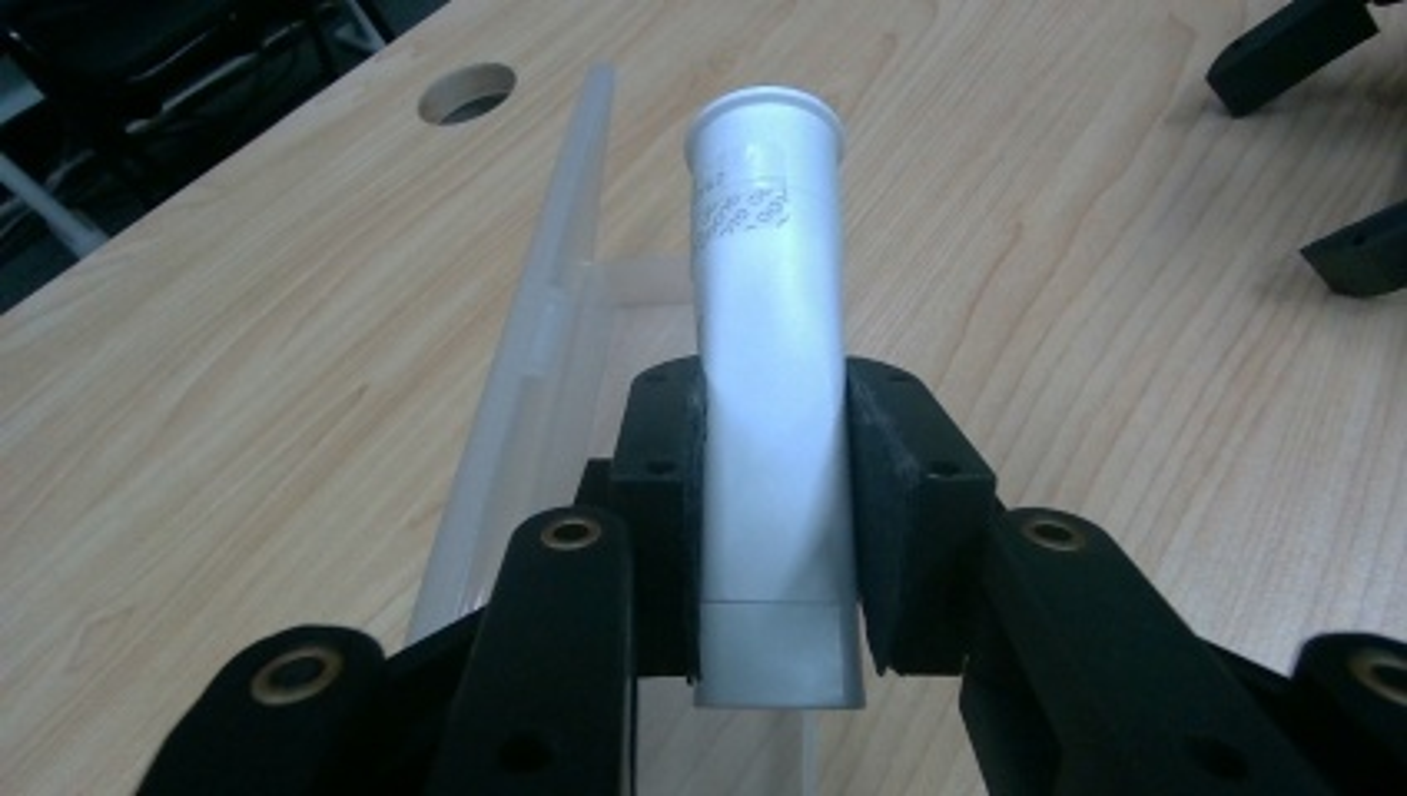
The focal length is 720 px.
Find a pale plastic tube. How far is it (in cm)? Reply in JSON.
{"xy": [764, 333], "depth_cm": 10.0}
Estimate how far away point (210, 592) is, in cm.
20.9
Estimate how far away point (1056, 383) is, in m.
0.198
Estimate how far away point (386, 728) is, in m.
0.063
